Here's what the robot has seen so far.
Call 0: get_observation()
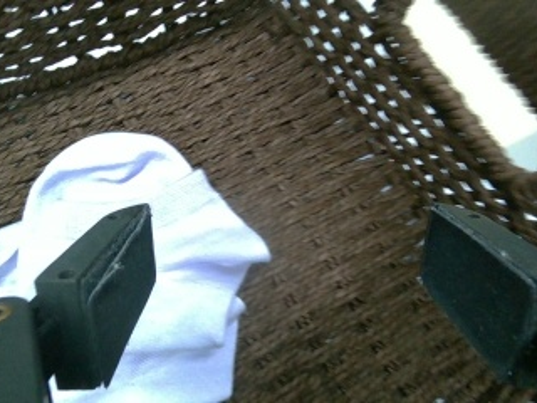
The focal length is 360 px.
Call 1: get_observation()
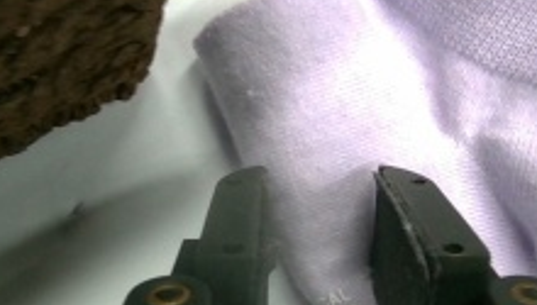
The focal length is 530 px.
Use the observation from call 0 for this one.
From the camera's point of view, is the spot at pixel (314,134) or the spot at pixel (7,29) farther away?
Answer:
spot at pixel (314,134)
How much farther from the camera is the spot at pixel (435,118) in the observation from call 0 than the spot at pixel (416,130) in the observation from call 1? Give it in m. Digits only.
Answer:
0.063
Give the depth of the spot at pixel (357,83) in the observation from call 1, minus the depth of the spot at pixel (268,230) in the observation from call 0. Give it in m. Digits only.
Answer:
-0.089
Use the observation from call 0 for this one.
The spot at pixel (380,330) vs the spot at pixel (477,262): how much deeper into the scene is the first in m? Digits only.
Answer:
0.108
